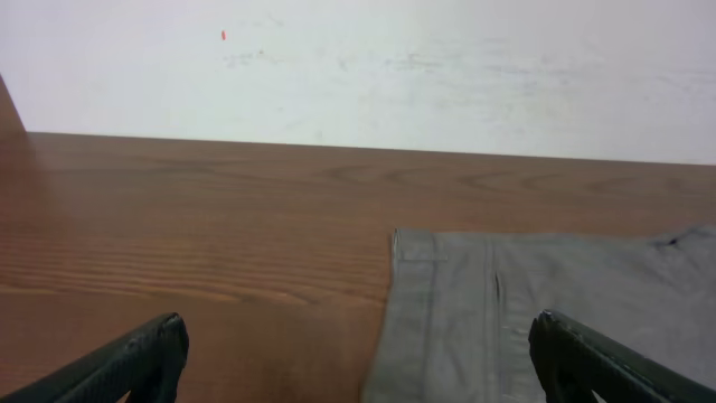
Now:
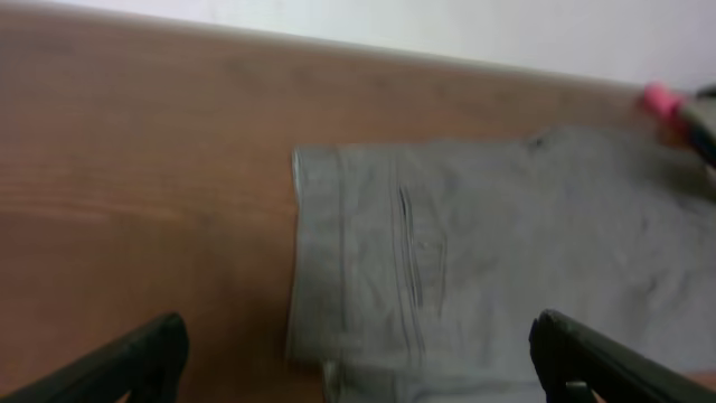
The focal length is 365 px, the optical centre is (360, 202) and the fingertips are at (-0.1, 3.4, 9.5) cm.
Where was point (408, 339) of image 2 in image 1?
out of view
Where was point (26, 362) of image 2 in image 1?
out of view
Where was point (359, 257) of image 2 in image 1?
[446, 333]
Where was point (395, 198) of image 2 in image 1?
[490, 283]
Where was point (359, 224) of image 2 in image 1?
[449, 303]
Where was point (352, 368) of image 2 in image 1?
out of view
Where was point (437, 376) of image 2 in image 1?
out of view
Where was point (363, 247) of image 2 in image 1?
[450, 325]
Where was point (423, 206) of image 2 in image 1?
[520, 294]
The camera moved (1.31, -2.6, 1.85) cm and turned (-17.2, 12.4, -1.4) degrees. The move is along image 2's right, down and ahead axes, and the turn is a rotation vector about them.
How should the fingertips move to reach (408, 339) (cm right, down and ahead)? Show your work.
In image 1: out of view, so can't triangulate
Depth: about 25.4 cm
Right of the camera = (x - centre x) * depth / focal length = (408 - 360) * 25.4 / 365 = 3.3 cm
Down from the camera = (y - centre y) * depth / focal length = (339 - 202) * 25.4 / 365 = 9.5 cm
Offset = (right, down, depth) - fingertips = (3.3, 9.5, 25.4) - (-0.1, 3.4, 9.5) = (3.4, 6.1, 15.9) cm
Between the fingers? no
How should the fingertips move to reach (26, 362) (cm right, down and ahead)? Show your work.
In image 1: out of view, so can't triangulate
Depth: about 20.5 cm
Right of the camera: about -19.0 cm
Down from the camera: about 9.1 cm
Offset = (right, down, depth) - fingertips = (-19.0, 9.1, 20.5) - (-0.1, 3.4, 9.5) = (-18.9, 5.7, 11.0) cm
Between the fingers? no
